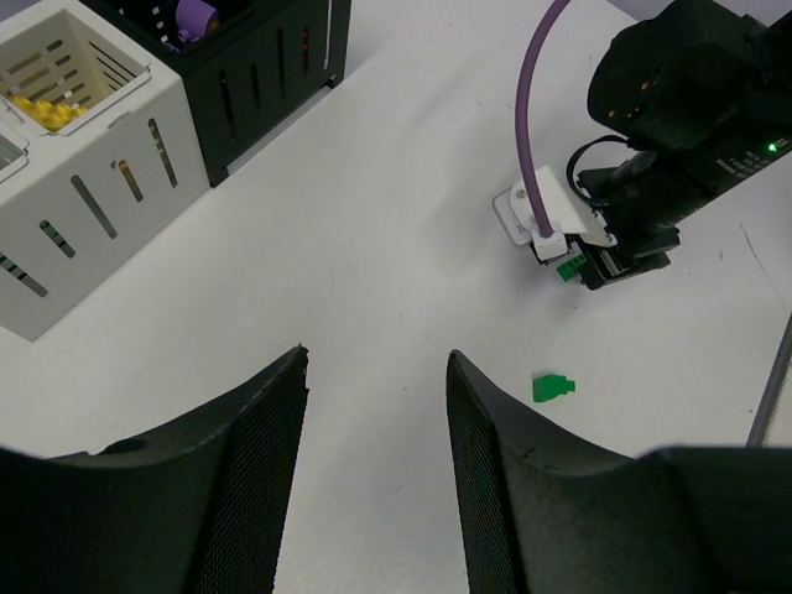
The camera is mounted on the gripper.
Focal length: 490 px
The z-distance from the camera to the white container at pixel (110, 173) is 12.6 inches.
The left/right displacement of the black container at pixel (261, 61) relative to the tool tip is 4.0 inches to the left.
Measured from the camera, the black container at pixel (261, 61) is 14.8 inches away.
Centering the tool tip on the white container at pixel (110, 173) calls for a sideways translation of 7.3 inches to the left.
